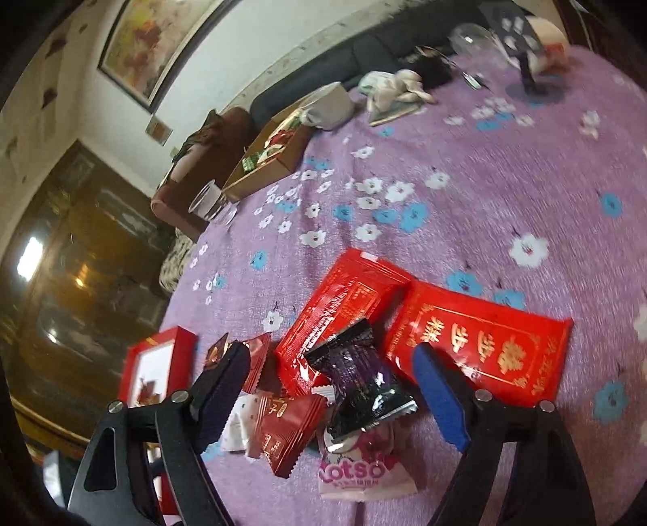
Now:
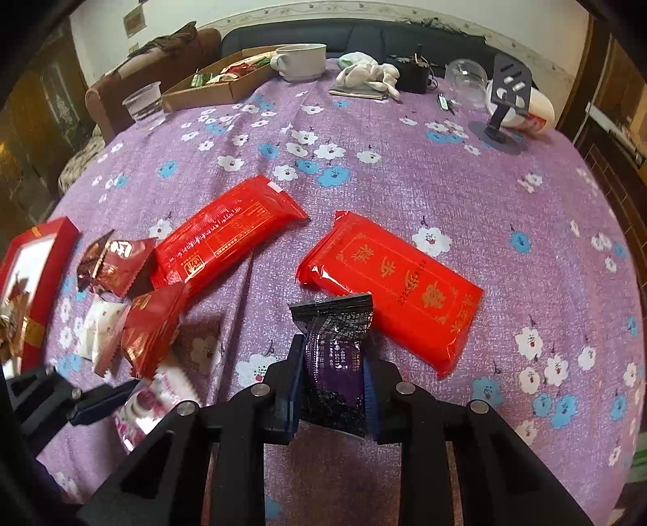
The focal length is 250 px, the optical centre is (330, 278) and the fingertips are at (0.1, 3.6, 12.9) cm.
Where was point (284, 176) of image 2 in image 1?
[367, 236]
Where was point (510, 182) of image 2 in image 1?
[575, 136]
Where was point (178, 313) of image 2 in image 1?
[315, 423]
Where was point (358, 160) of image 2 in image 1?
[430, 189]
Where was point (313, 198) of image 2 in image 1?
[404, 249]
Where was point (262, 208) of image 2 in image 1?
[365, 287]
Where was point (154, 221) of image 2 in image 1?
[264, 314]
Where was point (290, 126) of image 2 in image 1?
[352, 180]
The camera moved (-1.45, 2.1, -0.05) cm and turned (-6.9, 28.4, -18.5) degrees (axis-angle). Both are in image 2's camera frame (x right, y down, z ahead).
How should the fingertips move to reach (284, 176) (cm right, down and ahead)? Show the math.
Match in image 1: (367, 236)
Lens distortion: too large to triangulate
Estimated depth ≈ 18.6 cm
Right of the camera ≈ -3.7 cm
Down from the camera ≈ -8.2 cm
Offset = (right, down, depth) − fingertips = (-3.7, -8.2, 18.6) − (0.1, 3.6, 12.9) = (-3.8, -11.8, 5.7) cm
Would closing now pinch that exact spot? no
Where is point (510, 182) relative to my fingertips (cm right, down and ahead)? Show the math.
Match in image 1: (575, 136)
Lens distortion: too large to triangulate
Estimated depth ≈ 19.6 cm
Right of the camera ≈ 19.0 cm
Down from the camera ≈ -10.1 cm
Offset = (right, down, depth) − fingertips = (19.0, -10.1, 19.6) − (0.1, 3.6, 12.9) = (18.9, -13.7, 6.7) cm
Would closing now pinch that exact spot? no
